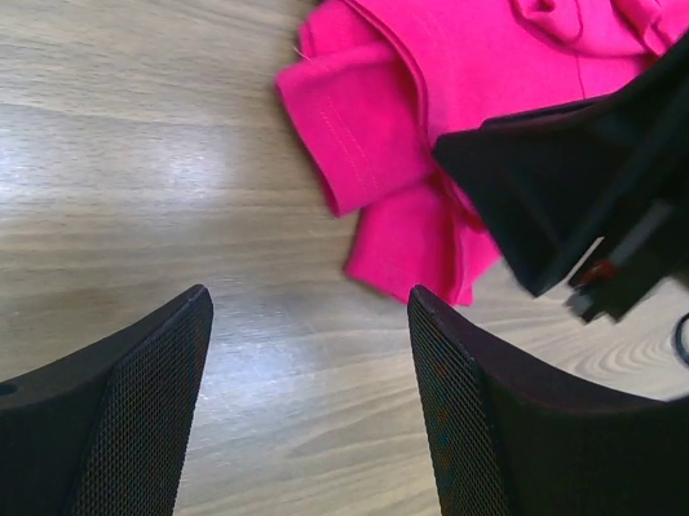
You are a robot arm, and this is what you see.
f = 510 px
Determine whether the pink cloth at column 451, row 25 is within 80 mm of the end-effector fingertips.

no

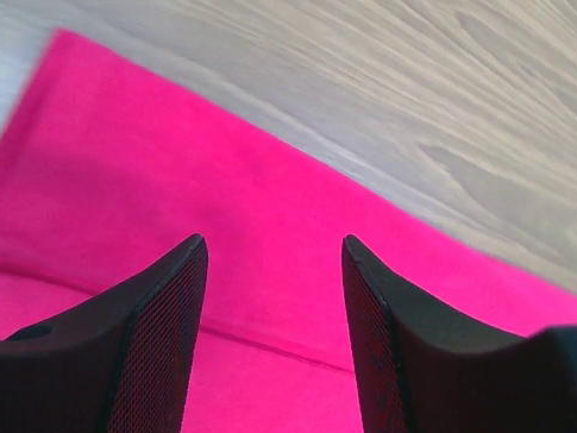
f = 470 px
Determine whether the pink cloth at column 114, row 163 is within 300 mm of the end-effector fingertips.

yes

